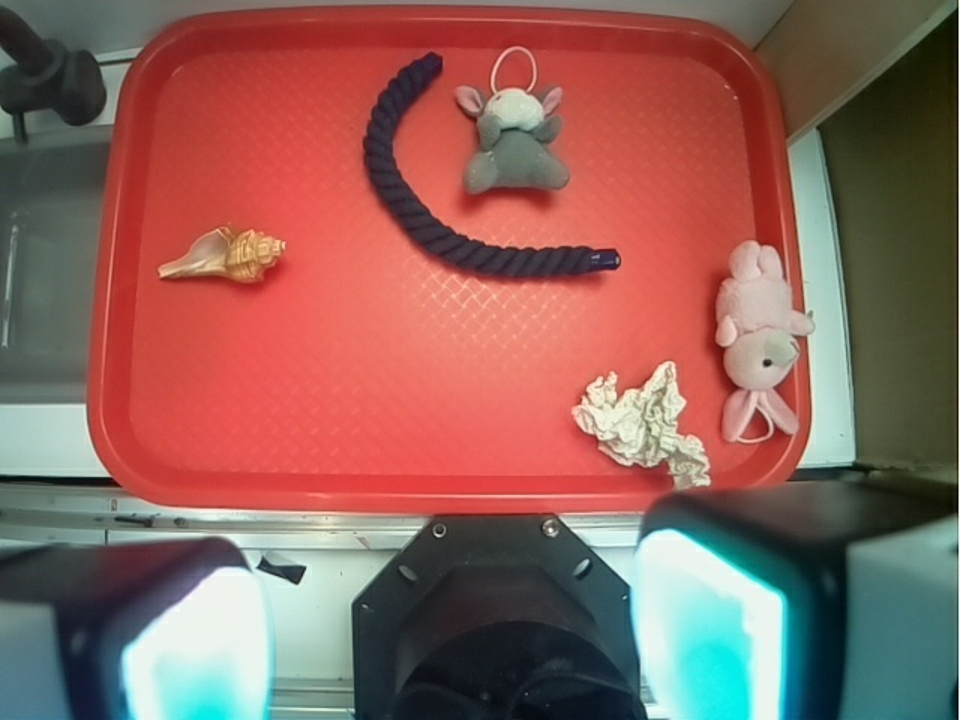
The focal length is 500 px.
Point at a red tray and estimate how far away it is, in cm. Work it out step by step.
Position in the image: (420, 465)
Edge pixels: (99, 260), (798, 260)
Size in pixels = 798 - 99 = 699 px
Actual size: about 40.7 cm
Depth = focal length * actual size / size in pixels = 500 * 40.7 / 699 = 29.1 cm
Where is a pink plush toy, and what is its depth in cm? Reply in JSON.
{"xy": [758, 336], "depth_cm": 26.6}
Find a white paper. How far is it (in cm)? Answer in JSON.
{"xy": [641, 423], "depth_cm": 26.7}
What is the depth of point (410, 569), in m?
0.251
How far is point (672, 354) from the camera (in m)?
0.290
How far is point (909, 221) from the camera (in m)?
0.258
